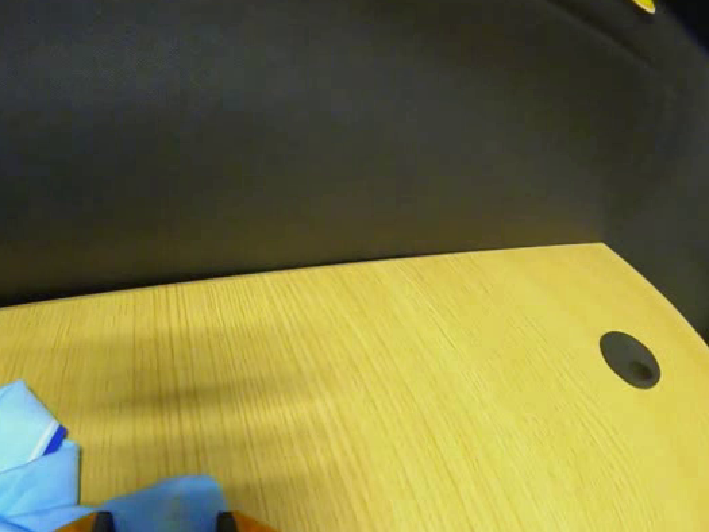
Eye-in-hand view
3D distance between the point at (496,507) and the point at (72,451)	18.4 centimetres
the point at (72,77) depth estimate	13.4 centimetres
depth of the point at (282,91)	18.2 centimetres
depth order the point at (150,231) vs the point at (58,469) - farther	the point at (150,231)
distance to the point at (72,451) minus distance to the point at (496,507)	-2.4 centimetres
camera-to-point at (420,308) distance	25.7 centimetres
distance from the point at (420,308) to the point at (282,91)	15.3 centimetres
